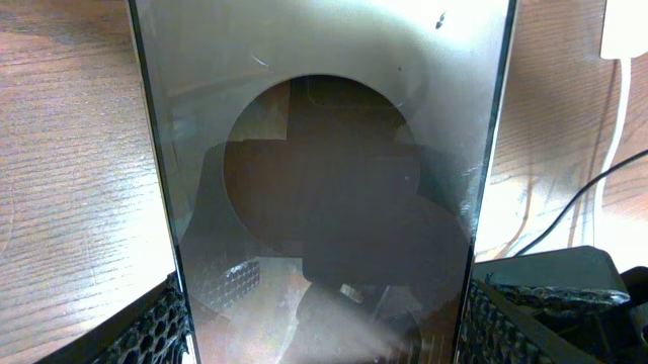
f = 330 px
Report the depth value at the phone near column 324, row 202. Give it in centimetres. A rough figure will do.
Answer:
8
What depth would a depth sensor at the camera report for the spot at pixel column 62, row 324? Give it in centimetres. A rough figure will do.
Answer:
19
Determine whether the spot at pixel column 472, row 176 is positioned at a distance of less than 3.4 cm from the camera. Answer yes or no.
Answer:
No
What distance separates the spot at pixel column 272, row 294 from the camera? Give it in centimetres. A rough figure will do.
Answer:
9
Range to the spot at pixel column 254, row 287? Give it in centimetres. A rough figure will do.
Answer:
9
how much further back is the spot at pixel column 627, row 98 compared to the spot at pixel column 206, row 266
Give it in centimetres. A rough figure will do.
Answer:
33
